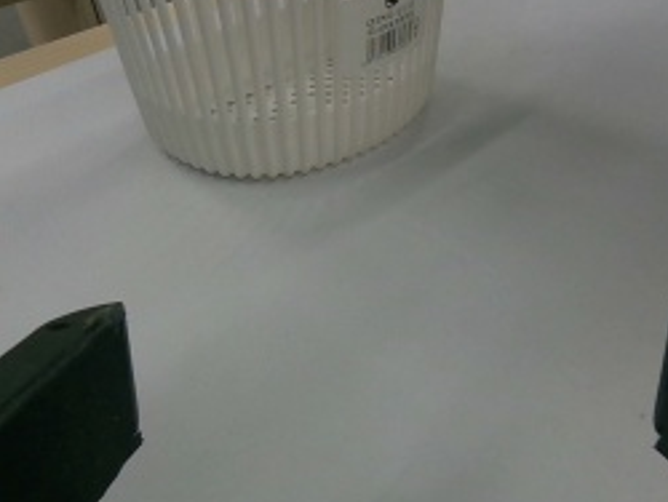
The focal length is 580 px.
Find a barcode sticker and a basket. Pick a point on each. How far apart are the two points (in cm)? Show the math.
Barcode sticker: pixel (391, 30), depth ≈ 22.7 cm
Basket: pixel (271, 68), depth ≈ 22.2 cm
Gap in the image plane ≈ 4.9 cm
Depth gap = 22.7 - 22.2 = 0.5 cm
Distance = √(gap in the image plane² + depth gap²) = √(4.9² + 0.5²) = 4.9 cm
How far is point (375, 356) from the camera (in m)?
0.193
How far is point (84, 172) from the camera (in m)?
0.273
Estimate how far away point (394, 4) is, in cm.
21.9
